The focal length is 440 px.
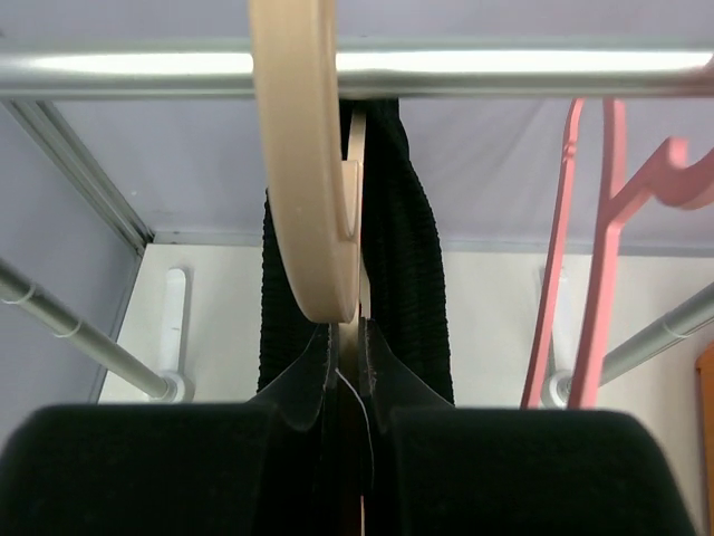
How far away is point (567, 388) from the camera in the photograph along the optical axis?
1.745 feet

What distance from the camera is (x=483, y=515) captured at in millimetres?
30

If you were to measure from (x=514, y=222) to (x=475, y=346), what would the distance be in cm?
19.7

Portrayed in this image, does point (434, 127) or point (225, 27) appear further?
point (434, 127)

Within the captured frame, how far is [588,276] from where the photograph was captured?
658mm

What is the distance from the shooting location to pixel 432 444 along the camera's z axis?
0.033m

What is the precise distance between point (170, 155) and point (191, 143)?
0.041 m

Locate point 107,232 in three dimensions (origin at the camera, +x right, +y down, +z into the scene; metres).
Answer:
(-0.374, -0.058, 0.643)

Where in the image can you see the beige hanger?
(301, 201)

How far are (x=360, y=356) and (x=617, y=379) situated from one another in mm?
601

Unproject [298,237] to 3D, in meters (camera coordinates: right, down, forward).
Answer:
(-0.010, -0.006, 0.073)

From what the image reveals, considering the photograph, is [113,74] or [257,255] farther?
[257,255]

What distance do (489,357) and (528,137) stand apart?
289mm

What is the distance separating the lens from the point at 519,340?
0.608 metres

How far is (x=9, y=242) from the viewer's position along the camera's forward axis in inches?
18.38

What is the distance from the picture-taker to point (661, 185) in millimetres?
183

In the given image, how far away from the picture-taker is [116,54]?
0.472 feet

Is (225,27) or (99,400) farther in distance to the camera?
(99,400)
